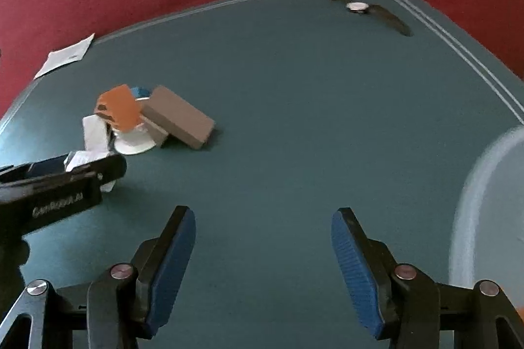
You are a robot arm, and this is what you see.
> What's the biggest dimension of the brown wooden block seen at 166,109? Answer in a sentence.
It's about 0.059 m long.
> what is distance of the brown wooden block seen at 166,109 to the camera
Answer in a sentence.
The depth is 0.240 m.
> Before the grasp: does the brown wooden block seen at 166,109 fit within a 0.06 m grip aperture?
Yes.
